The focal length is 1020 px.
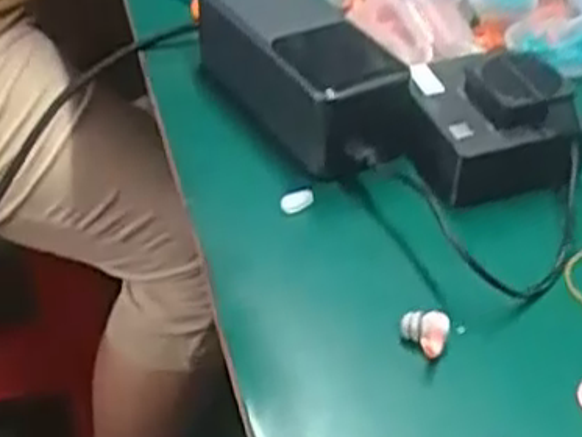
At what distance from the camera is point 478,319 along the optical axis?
16.59 inches

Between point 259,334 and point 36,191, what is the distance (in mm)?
454

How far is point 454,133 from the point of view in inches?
18.16

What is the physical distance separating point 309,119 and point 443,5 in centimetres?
13.2

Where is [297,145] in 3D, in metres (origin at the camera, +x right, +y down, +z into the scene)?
(0.003, -0.034, 0.482)

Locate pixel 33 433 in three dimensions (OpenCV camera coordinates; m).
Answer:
(-0.289, 0.241, 1.155)

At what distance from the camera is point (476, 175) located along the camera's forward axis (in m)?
0.465

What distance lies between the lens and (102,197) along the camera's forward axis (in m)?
0.814

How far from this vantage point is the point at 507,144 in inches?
18.46

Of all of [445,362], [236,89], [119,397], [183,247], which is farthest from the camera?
[119,397]

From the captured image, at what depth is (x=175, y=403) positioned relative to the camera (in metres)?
1.021

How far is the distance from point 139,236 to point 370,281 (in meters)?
0.438

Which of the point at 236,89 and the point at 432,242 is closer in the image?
the point at 432,242

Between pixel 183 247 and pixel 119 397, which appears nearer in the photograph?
pixel 183 247

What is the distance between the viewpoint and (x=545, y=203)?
47.4cm

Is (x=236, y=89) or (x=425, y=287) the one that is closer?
(x=425, y=287)

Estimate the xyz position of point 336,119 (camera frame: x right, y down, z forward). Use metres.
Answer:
(0.020, -0.045, 0.458)

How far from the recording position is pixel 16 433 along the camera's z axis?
115.8 centimetres

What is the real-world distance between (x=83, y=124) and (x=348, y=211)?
1.168 feet

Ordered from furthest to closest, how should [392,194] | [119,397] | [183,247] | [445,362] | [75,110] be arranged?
[119,397], [183,247], [75,110], [392,194], [445,362]

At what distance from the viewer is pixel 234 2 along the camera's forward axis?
0.551m

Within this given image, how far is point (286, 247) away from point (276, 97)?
88mm

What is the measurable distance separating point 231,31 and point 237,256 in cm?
12.7
